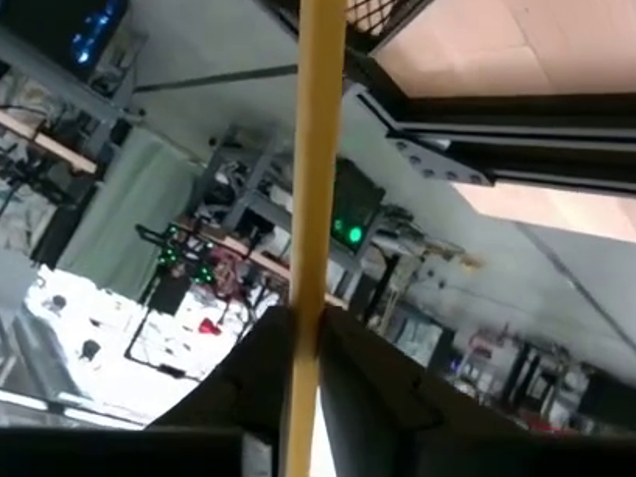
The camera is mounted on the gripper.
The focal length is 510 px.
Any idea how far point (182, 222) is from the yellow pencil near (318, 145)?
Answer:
3.53 m
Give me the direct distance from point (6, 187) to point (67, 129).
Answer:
0.67 m
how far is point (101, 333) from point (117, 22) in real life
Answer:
2.36 m
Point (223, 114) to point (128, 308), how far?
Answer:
1.70 m
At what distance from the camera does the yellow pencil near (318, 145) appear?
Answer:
0.08 m
